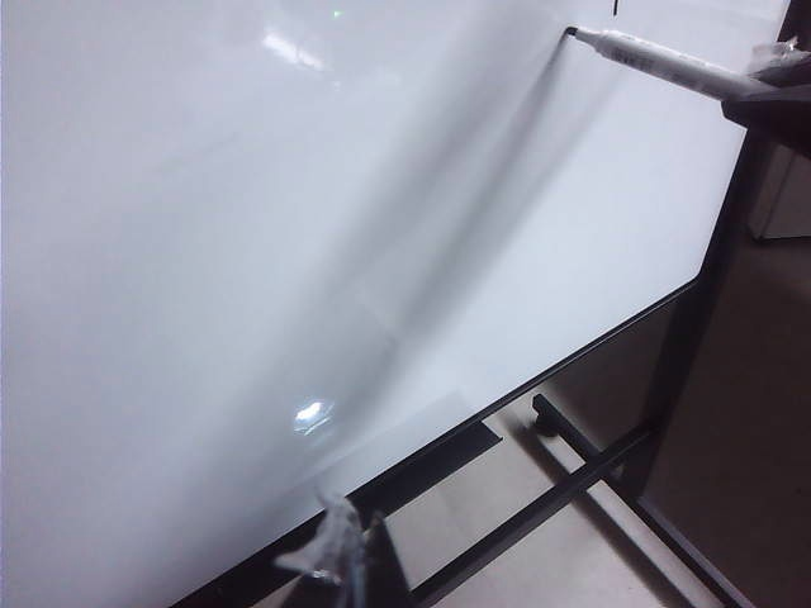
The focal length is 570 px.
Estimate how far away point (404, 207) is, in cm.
36.3
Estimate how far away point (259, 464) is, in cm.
42.9
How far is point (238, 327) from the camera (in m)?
0.346
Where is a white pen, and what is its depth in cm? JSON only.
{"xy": [714, 81], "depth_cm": 30.1}
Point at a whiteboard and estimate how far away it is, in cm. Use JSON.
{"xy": [308, 227], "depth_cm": 33.3}
